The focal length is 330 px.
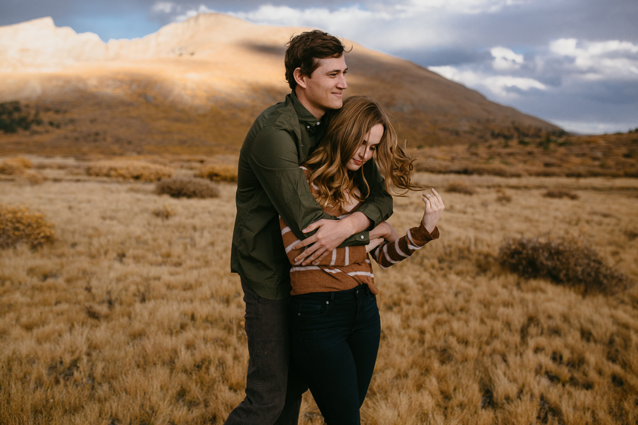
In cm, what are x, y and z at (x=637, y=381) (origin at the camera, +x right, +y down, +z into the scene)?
(304, 162, 311)

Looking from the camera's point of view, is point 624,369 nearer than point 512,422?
No

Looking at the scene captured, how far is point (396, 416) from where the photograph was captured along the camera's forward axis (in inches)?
105

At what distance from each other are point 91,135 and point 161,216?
184 feet

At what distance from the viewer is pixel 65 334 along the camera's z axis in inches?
138

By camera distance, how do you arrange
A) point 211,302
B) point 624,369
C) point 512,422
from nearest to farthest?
point 512,422
point 624,369
point 211,302

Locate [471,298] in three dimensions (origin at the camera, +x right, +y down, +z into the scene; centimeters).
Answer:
(239, 134, 510)

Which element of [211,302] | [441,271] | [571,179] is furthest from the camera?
[571,179]

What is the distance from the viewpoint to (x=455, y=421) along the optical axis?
8.64 ft

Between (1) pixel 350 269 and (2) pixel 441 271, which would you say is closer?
(1) pixel 350 269

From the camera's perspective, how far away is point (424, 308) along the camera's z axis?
4.70 m

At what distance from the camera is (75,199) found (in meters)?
11.1

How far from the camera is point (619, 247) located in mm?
7832

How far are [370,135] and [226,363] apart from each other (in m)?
2.73

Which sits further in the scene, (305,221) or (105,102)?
(105,102)

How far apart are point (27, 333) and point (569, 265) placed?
7726 mm

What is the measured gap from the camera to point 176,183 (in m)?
13.1

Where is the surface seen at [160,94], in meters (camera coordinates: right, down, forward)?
(-37.54, -28.10, 77.31)

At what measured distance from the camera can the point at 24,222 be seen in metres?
6.32

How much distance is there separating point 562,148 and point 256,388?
37530 mm

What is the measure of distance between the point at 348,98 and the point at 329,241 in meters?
0.80

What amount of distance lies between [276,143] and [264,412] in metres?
1.37

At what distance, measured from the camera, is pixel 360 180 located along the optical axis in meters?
2.00
